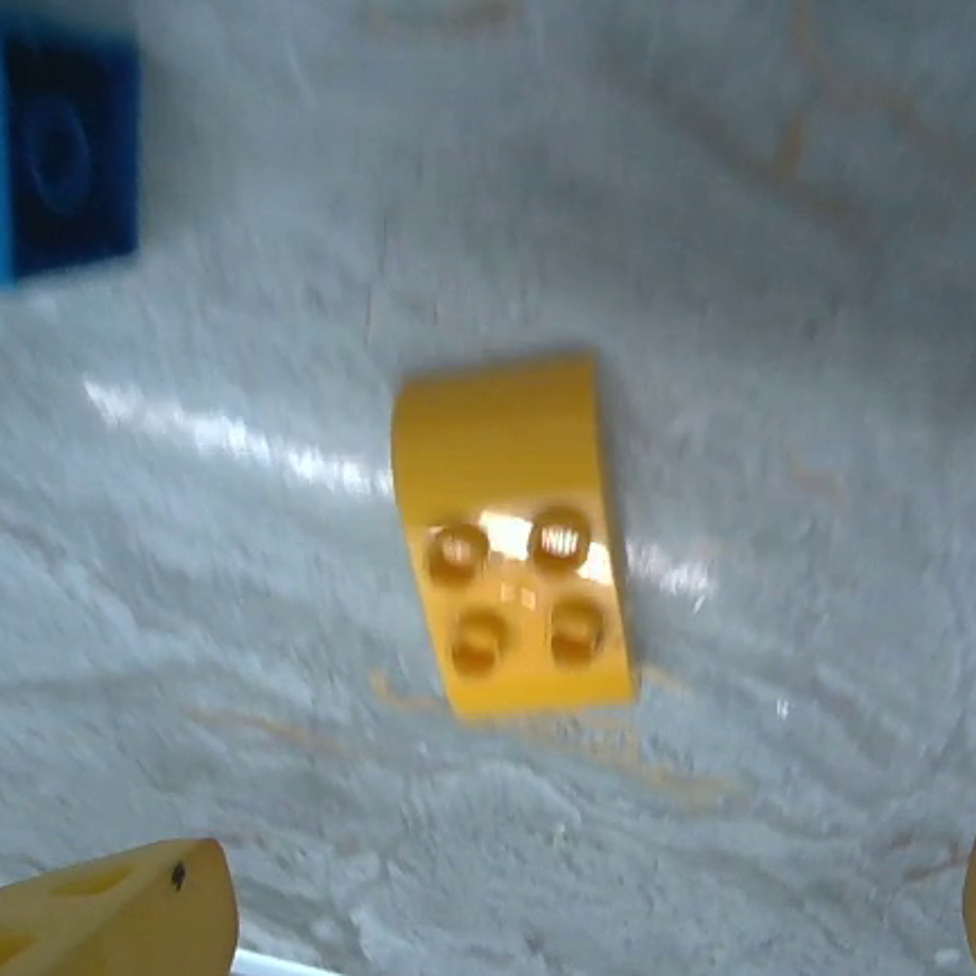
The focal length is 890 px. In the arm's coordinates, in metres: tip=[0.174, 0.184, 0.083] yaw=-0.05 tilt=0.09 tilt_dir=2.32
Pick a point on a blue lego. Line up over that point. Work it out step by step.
Blue lego: at (1, 147)
Spot straight below the gripper: (616, 645)
Error right in the image ≈ -0.073 m
Error up in the image ≈ 0.073 m
Image right, in the arm's axes = (cos(yaw), sin(yaw)) = (cos(-0.05), sin(-0.05)) = (0.999, -0.050)
Image up, in the arm's axes = (-sin(yaw), cos(yaw)) = (0.050, 0.999)
Move = error right × image right + error up × image up = -0.073 × (0.999, -0.050) + 0.073 × (0.050, 0.999) = (-0.069, 0.077) m
New position = tip + move = (0.174, 0.184) + (-0.069, 0.077) = (0.105, 0.261) m
Length of the move = √((-0.069)² + 0.077²) = 0.103 m
Lined up before moving (within 0.02 m)? 0.103 ≥ 0.02, so no
